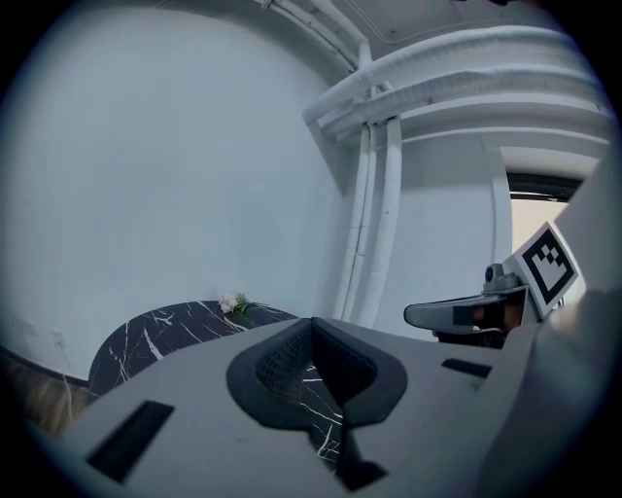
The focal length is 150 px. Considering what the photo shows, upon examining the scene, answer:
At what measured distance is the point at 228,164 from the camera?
0.669 m

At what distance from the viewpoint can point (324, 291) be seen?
1.245 metres

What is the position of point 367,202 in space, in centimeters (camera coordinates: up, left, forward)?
(26.9, -34.0, 83.1)

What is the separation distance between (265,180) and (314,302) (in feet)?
3.275

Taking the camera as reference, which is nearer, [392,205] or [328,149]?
[392,205]

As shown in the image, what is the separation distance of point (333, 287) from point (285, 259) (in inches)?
19.85

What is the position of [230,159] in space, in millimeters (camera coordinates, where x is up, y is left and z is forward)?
(480, 436, 669)

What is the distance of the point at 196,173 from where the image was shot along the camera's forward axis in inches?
22.74

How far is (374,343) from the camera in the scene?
2.42 inches

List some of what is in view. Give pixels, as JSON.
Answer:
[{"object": "table", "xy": [164, 331]}]

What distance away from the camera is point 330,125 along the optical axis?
0.974 meters

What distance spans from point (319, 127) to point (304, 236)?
911 millimetres

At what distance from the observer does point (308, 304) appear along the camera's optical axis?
3.821 feet

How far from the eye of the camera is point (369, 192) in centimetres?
82.8

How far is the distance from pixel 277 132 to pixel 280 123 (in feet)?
0.288

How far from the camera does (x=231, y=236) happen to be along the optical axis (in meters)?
0.741

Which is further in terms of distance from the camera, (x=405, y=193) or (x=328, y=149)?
(x=328, y=149)

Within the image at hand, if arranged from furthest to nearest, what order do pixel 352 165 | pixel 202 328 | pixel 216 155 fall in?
pixel 352 165 → pixel 216 155 → pixel 202 328
